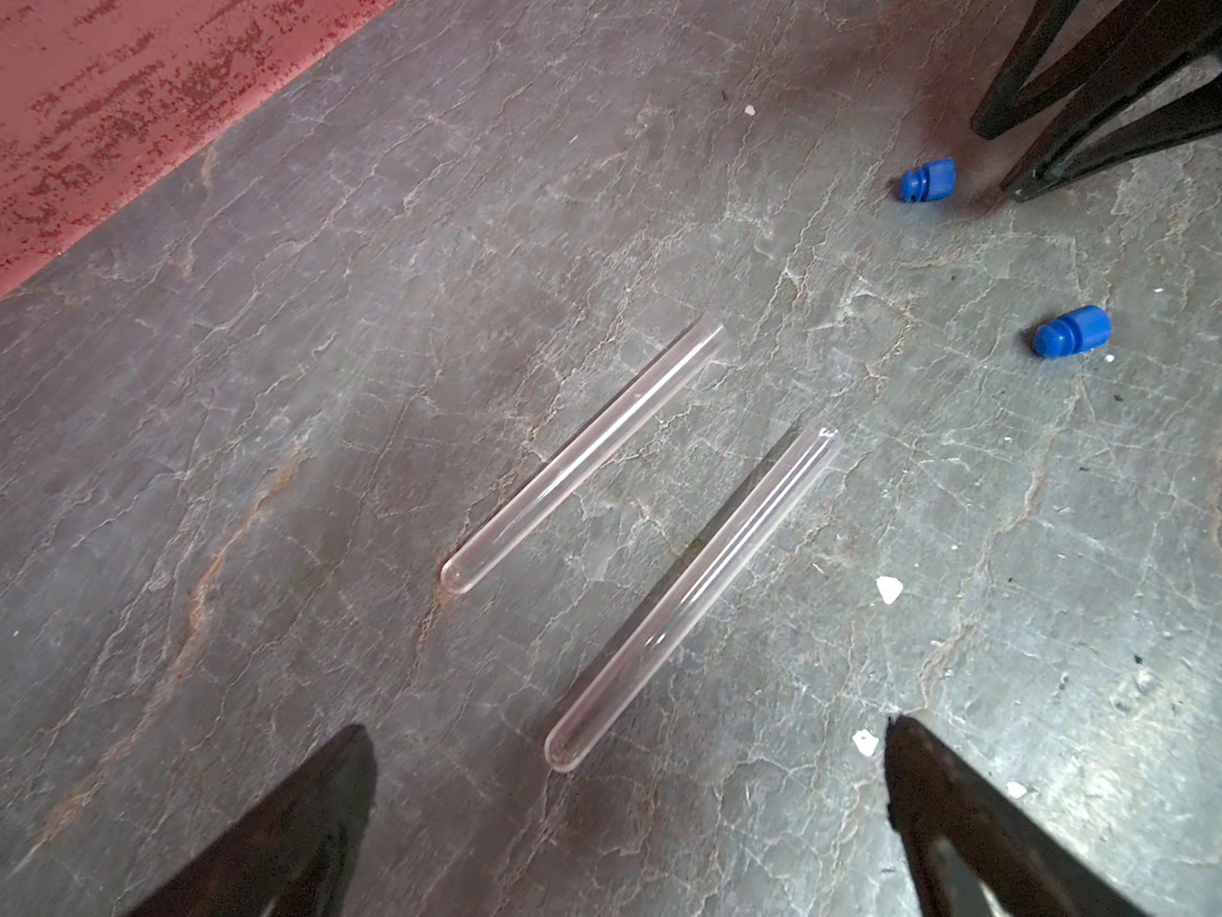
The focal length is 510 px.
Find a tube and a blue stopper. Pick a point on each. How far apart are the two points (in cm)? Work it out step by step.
Tube: pixel (784, 485), depth ~ 20.3 cm
Blue stopper: pixel (1074, 332), depth ~ 19.6 cm
Difference in the image plane ~ 12.2 cm
Depth difference = 20.3 - 19.6 = 0.7 cm
Total distance = sqrt(difference in the image plane**2 + depth difference**2) = sqrt(12.2**2 + 0.7**2) = 12.2 cm
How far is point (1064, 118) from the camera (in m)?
0.18
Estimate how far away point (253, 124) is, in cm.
34.5
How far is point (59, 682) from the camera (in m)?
0.22
